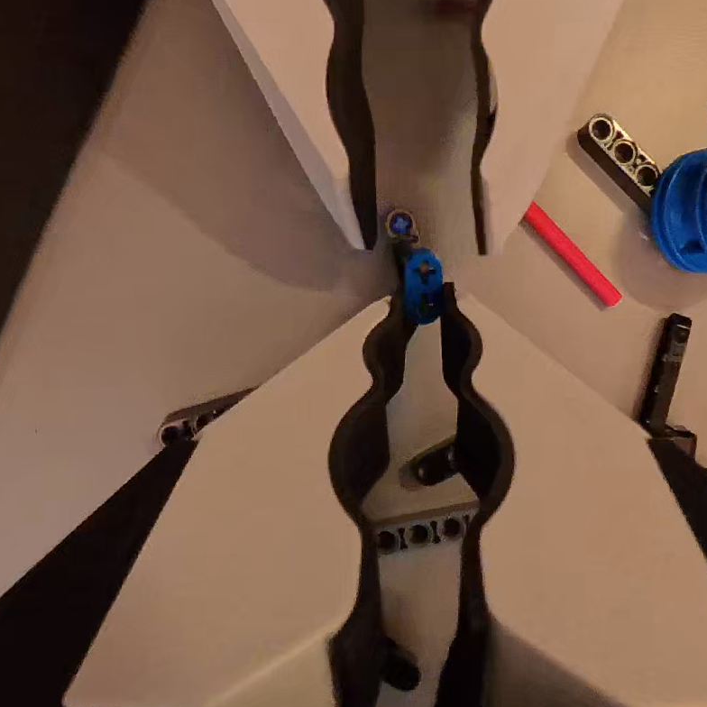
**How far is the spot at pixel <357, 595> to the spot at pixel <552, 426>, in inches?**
~1.5 in

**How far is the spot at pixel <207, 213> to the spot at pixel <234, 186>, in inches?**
~0.4 in

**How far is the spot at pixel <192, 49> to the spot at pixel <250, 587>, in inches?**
~5.7 in

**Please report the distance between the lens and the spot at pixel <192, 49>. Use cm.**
~18.1 cm

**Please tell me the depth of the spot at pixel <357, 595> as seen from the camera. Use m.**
~0.073 m

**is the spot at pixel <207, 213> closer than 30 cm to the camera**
yes

